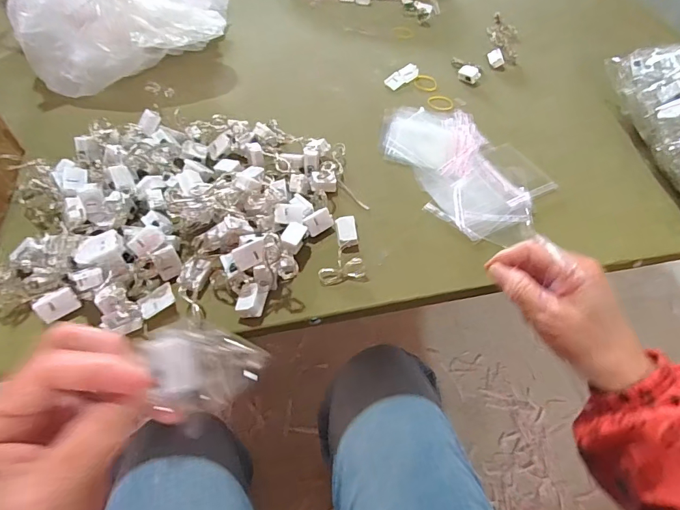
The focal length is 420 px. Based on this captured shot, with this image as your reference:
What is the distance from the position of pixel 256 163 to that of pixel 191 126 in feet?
0.287

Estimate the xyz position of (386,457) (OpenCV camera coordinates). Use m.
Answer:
(0.043, 0.176, 0.382)

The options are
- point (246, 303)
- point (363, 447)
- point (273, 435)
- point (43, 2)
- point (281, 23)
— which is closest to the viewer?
point (246, 303)

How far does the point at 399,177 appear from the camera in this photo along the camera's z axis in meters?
0.461

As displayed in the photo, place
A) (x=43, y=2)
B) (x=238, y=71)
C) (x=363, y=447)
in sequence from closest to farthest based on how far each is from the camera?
1. (x=363, y=447)
2. (x=43, y=2)
3. (x=238, y=71)

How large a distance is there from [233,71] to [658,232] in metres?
0.572

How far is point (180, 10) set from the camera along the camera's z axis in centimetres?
50.7

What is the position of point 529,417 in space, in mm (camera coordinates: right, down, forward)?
(380, 320, 833)

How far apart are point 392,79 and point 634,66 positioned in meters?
0.310

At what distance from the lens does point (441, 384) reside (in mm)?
887

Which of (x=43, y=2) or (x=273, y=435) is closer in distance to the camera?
(x=43, y=2)

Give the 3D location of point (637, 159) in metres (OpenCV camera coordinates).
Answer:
(0.374, -0.121, 0.487)

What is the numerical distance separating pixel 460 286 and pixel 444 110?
27.5cm

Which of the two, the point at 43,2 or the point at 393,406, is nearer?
the point at 393,406

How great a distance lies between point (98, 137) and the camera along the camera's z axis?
46.4cm

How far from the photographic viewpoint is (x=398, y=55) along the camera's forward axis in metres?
0.607

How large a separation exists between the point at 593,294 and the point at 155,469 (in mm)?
387

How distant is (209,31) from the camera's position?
0.516m

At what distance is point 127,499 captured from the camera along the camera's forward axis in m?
0.391

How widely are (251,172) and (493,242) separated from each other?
0.259m

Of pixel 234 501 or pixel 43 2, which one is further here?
pixel 43 2

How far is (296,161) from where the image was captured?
449 mm

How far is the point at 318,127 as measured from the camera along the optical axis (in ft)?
1.679
